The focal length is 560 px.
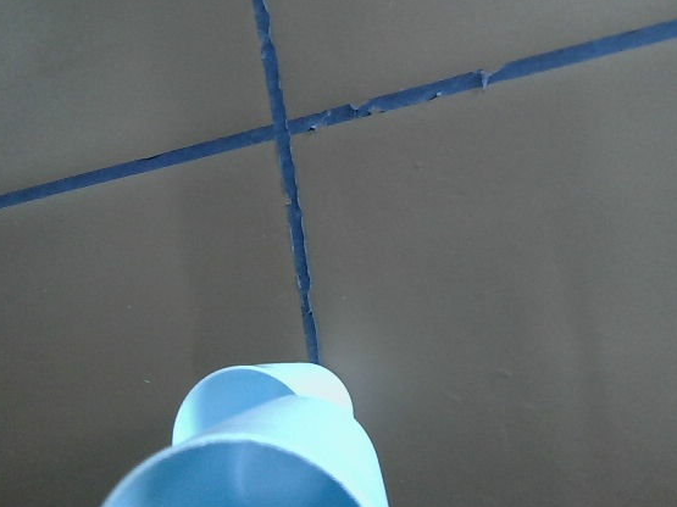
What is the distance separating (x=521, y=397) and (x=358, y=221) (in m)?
0.14

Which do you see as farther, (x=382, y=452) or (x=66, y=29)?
(x=66, y=29)

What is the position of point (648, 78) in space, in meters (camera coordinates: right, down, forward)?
(0.162, -0.092, 0.293)

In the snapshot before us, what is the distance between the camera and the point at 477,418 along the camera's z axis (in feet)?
1.03

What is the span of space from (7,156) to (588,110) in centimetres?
39.9

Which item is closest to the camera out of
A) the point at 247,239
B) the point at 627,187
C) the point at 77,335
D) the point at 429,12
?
the point at 627,187

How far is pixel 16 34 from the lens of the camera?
42.2 cm

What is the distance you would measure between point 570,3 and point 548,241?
0.432 ft

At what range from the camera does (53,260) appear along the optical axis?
0.41 meters

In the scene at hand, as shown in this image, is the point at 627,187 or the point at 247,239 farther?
the point at 247,239

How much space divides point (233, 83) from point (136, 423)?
0.770 feet

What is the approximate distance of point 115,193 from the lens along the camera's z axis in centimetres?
39.0

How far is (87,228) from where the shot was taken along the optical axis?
396 mm

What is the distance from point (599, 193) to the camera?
298 mm

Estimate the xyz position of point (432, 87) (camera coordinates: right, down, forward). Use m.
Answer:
(0.055, -0.097, 0.327)

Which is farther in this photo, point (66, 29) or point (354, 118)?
point (66, 29)

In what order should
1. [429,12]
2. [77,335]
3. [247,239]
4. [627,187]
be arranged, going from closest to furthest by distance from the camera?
[627,187] → [429,12] → [247,239] → [77,335]

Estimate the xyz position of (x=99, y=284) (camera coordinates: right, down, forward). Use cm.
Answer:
(-16.6, 2.2, 39.2)

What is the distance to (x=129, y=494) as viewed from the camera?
0.18 metres

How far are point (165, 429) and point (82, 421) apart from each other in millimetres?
67

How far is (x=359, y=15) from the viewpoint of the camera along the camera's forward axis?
0.34 metres

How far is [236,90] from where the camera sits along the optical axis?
36.5 cm

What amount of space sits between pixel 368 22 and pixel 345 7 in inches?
0.73
